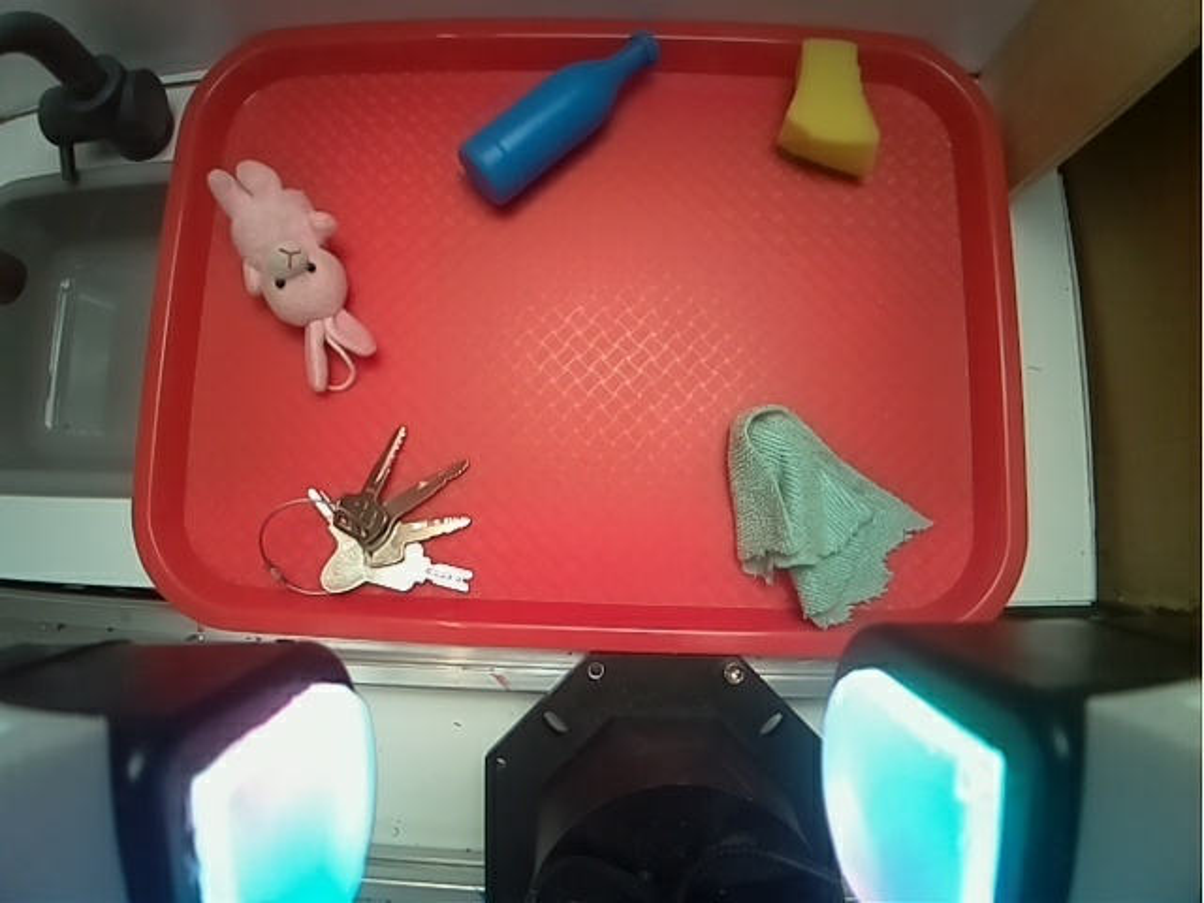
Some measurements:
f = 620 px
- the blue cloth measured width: 2.5 inches
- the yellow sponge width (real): 1.5 inches
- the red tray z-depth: 11.3 inches
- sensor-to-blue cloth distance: 10.6 inches
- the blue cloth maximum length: 3.7 inches
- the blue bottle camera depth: 11.4 inches
